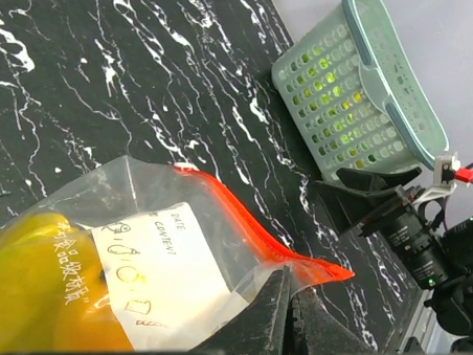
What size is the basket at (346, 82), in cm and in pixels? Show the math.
Actual size ≈ 23.0 cm
Edges: (319, 23), (390, 172)
Size in pixels = √((390 − 319)² + (172 − 23)²) = 165 px
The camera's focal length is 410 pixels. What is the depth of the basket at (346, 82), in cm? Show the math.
Depth = focal length × actual size ÷ size in pixels = 410 × 23.0 ÷ 165 = 57.2 cm
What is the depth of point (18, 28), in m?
0.34
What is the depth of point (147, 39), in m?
0.46
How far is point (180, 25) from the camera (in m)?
0.52
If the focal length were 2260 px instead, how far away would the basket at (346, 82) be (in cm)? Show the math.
Depth = focal length × actual size ÷ size in pixels = 2260 × 23.0 ÷ 165 = 315.0 cm
